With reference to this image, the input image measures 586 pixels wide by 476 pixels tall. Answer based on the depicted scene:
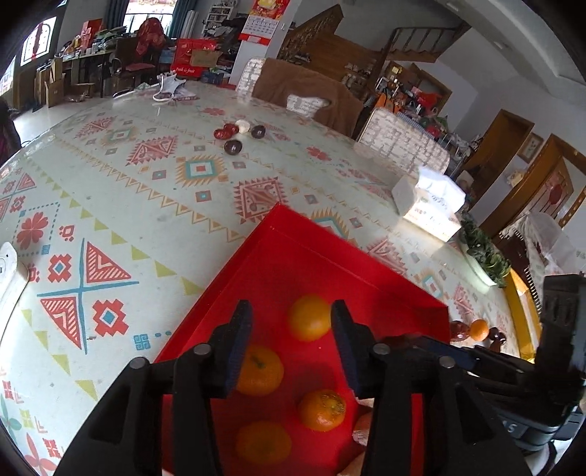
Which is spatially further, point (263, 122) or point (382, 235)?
point (263, 122)

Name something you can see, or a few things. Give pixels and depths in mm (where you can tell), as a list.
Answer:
- yellow tray [520,304]
- red tray [322,256]: 237 mm

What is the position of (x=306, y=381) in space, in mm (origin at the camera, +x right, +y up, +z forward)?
(11, -104, 151)

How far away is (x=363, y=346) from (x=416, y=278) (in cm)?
25.5

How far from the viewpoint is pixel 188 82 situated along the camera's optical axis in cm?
52.3

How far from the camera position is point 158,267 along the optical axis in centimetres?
16.8

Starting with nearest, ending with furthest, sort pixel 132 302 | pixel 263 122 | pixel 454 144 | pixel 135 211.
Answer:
pixel 132 302
pixel 135 211
pixel 263 122
pixel 454 144

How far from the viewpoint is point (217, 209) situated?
23.3cm

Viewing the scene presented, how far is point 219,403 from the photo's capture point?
12.0 cm

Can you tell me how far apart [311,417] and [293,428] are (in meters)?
0.03

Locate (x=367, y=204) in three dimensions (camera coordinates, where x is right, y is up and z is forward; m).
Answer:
(0.126, 0.070, 0.358)

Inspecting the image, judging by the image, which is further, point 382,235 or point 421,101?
point 421,101

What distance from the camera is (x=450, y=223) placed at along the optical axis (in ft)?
1.18

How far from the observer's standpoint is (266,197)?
0.27 meters

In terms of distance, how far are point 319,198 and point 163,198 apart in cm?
20.7

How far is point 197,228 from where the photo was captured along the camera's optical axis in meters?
0.21

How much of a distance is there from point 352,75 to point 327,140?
10.414 ft

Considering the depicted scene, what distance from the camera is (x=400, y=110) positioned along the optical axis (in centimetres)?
218.1
